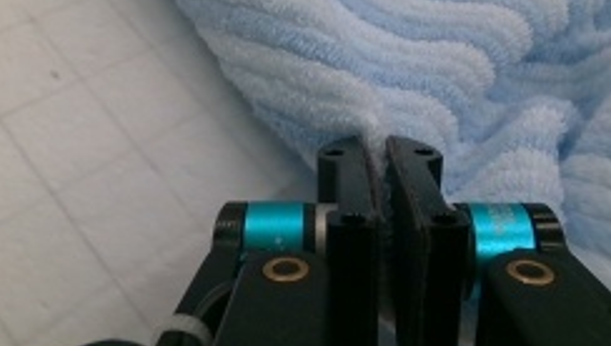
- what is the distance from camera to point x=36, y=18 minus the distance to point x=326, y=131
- 0.030 m.
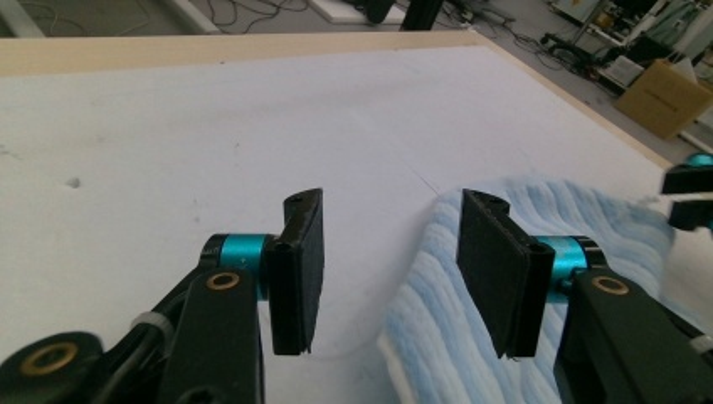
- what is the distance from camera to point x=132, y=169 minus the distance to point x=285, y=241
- 0.113 m.
